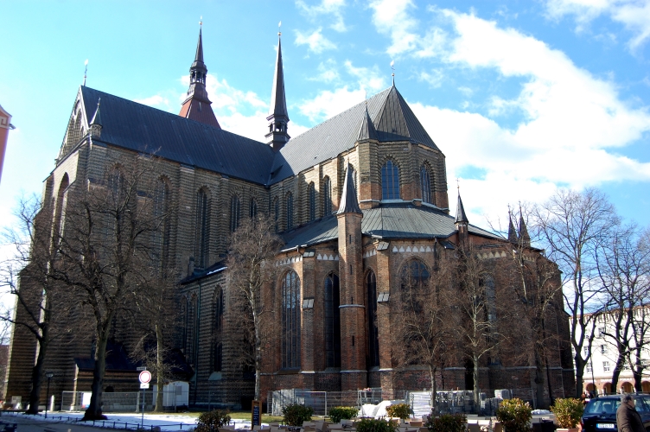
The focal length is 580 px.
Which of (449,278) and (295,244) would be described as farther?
(295,244)

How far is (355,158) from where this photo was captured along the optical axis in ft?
140

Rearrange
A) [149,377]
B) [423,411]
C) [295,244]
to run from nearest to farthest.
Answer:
[149,377], [423,411], [295,244]

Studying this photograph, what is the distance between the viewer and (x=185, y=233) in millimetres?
47156

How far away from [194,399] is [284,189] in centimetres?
1930

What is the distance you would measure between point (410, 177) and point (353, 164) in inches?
171

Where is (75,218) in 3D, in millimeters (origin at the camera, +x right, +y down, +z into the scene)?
(-14061, 122, 32594)

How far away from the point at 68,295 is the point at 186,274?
1498cm

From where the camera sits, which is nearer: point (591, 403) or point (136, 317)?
point (591, 403)

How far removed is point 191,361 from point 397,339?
62.8 feet

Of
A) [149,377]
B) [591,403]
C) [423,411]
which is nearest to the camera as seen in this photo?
[591,403]

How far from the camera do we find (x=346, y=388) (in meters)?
32.5

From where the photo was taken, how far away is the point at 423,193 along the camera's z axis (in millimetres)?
42719

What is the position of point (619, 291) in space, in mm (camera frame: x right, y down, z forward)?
(15506, 3985, 30453)

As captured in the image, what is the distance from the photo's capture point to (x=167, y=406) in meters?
37.1

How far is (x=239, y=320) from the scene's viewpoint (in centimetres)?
3656

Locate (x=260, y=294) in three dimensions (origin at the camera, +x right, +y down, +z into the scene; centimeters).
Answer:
(-411, 499, 3691)

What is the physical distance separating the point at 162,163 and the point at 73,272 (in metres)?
18.4

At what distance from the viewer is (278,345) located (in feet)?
120

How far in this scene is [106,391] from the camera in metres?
38.5

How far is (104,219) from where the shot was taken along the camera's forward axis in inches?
1613

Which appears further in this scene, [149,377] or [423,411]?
[423,411]

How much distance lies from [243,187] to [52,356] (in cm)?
2071
